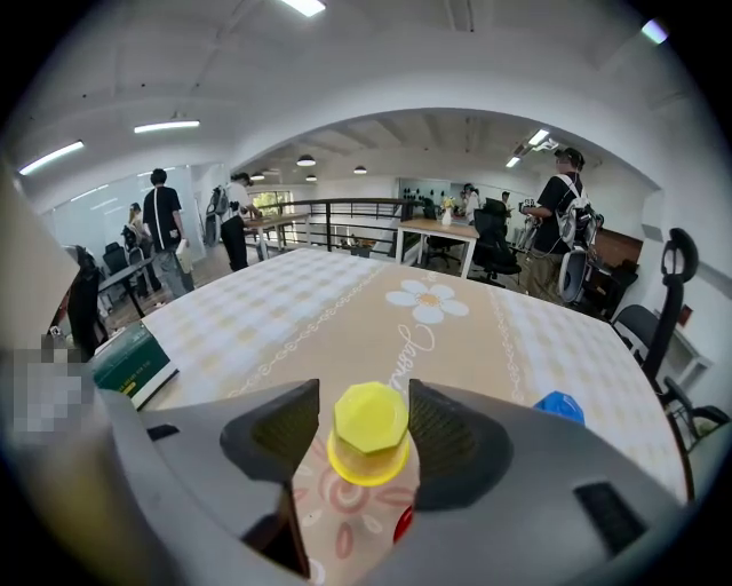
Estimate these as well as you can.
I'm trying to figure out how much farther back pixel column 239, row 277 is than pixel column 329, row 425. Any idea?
30 centimetres

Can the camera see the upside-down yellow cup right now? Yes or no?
yes

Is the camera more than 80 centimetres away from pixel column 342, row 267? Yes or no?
no

